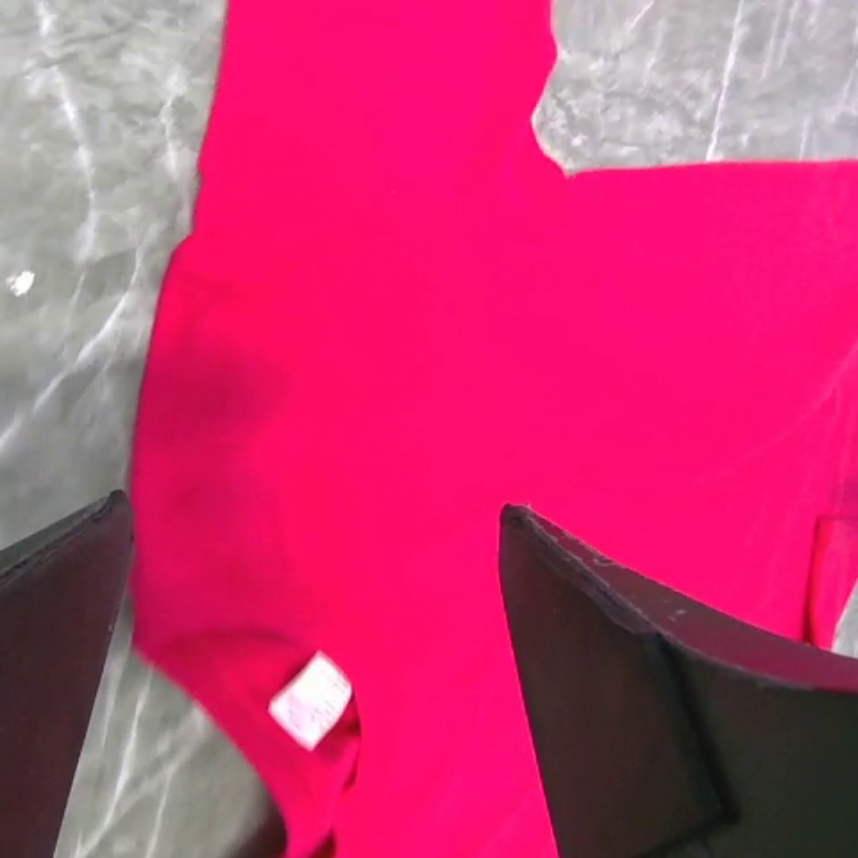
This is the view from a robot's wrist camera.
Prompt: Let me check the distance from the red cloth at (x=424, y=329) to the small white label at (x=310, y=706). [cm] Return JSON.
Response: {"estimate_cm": 17.5}

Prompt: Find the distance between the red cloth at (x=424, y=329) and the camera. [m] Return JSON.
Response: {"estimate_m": 0.325}

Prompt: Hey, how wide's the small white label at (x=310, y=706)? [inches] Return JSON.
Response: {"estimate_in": 1.3}

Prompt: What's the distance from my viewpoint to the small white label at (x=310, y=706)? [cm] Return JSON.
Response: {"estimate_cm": 29.8}

